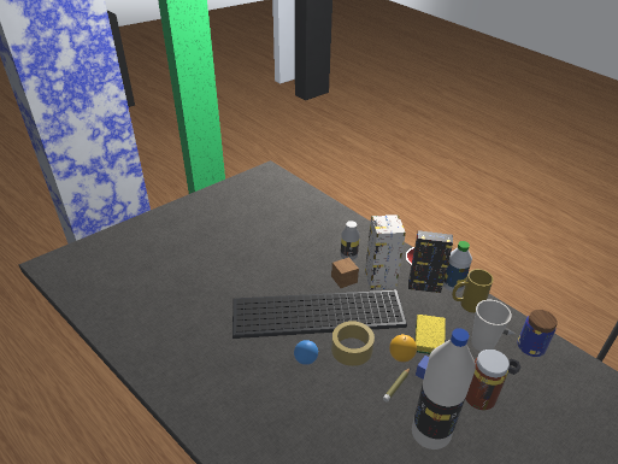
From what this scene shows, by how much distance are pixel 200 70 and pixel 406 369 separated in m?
1.97

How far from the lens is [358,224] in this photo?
1.70 metres

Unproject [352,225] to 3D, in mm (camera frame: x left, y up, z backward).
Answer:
(-123, 15, -1503)

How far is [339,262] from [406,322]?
0.821ft

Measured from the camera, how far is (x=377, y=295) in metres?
1.42

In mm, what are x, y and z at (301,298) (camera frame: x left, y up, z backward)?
(17, -174, -1405)

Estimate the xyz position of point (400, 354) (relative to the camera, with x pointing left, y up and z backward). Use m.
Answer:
(-0.214, -0.288, -1.223)

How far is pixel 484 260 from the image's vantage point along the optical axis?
8.923 ft

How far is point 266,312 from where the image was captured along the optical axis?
1.37 m

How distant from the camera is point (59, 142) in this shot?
2104mm

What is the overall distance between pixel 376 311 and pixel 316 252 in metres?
0.30

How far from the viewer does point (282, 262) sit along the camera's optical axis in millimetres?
1546

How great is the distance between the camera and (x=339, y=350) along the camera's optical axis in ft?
4.05

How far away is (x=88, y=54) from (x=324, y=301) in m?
1.29

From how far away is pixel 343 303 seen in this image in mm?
1392

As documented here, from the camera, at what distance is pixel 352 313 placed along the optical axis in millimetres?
1365
